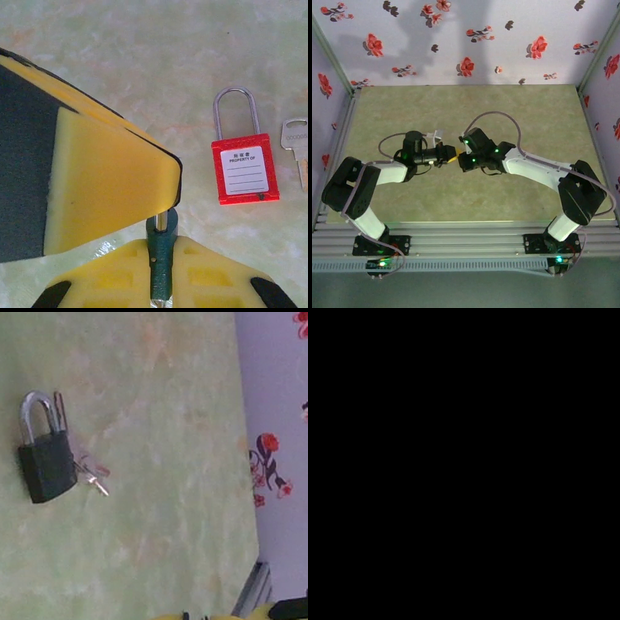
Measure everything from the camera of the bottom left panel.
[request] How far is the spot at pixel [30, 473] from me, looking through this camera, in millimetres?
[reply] 229 mm
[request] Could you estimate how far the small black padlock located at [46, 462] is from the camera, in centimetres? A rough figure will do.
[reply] 23 cm
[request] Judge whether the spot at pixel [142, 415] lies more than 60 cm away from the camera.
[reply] No
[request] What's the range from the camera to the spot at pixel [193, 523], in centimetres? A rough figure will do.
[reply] 45 cm
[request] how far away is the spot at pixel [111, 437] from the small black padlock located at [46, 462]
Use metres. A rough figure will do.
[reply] 0.09 m
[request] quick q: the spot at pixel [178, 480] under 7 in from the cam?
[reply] No
